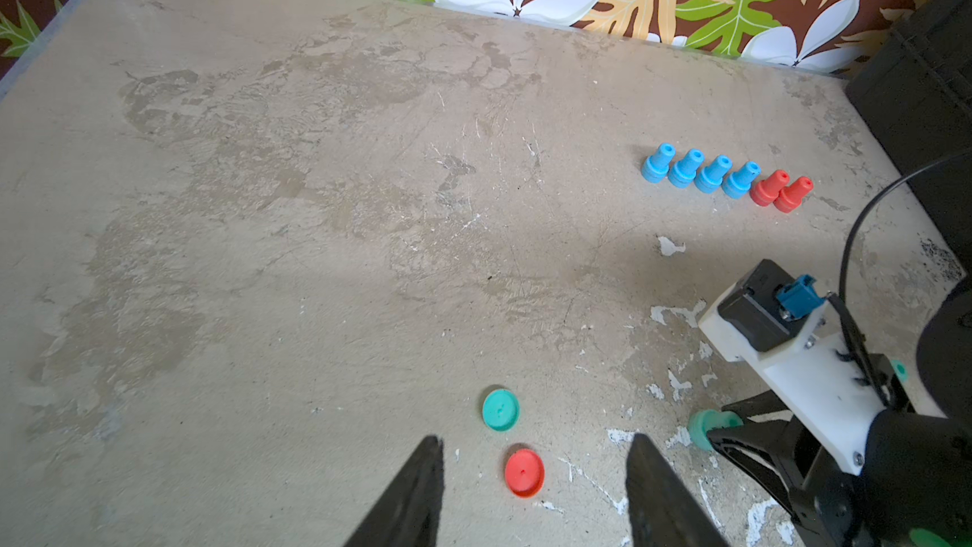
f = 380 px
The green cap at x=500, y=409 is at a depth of 0.27 metres.
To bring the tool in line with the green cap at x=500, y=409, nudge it left.
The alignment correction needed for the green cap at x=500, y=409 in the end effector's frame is 0.03 metres left and 0.13 metres down.
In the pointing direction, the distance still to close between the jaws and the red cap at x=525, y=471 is 0.10 metres.
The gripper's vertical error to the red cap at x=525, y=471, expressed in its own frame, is 0.16 metres down.
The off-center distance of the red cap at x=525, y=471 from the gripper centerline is 0.01 metres left.
